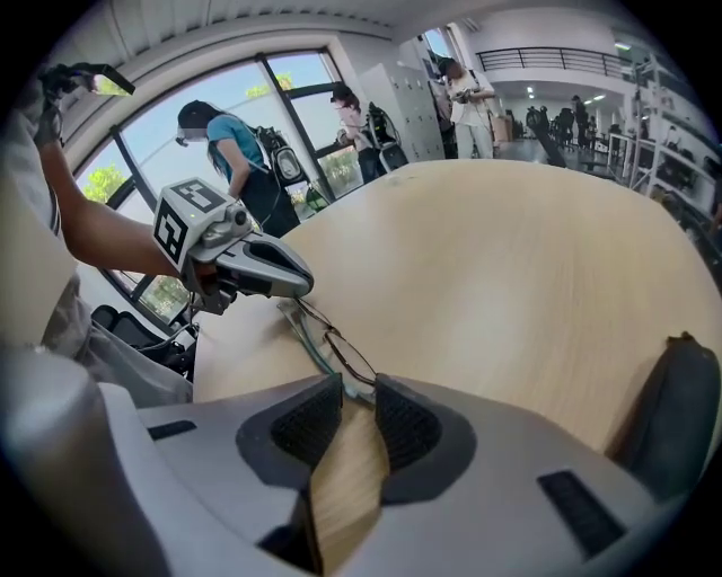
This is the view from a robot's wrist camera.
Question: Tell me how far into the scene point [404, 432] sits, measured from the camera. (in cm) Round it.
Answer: 7 cm, roughly.

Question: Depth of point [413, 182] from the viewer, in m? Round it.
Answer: Point [413, 182] sits about 0.45 m away.

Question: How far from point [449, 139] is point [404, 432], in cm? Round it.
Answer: Around 312 cm.

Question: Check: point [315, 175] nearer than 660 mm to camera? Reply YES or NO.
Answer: NO

